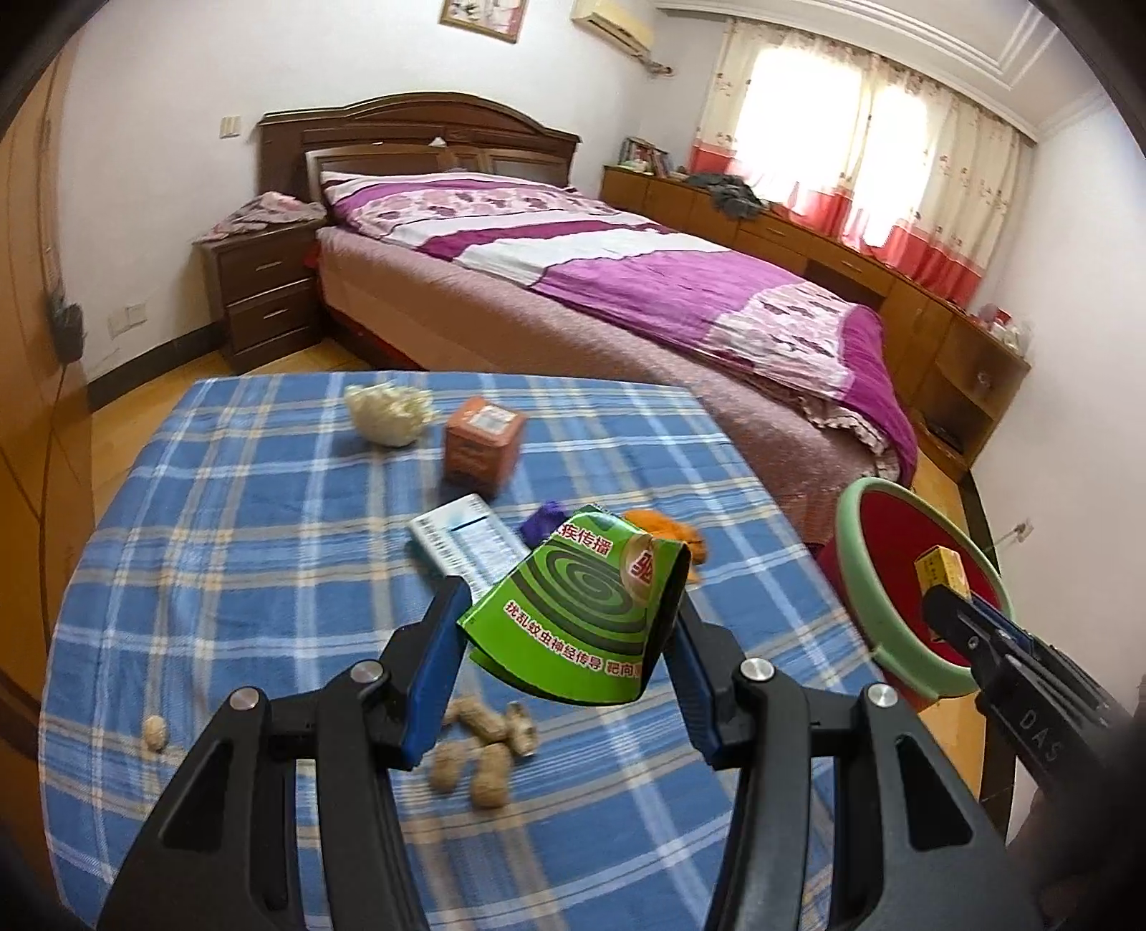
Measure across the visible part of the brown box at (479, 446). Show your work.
Real size ≈ 6.0 cm
Endpoints: (465, 484), (496, 405)
Apparent size = √((496 − 465)² + (484 − 405)²) = 85 px
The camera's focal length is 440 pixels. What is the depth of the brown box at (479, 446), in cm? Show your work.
Depth = focal length × real size / apparent size = 440 × 6.0 / 85 = 31.1 cm
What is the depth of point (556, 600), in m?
0.108
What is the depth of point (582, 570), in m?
0.113
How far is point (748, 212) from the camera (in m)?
2.449
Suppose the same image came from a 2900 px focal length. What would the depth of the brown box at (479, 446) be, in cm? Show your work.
Depth = focal length × real size / apparent size = 2900 × 6.0 / 85 = 204.7 cm
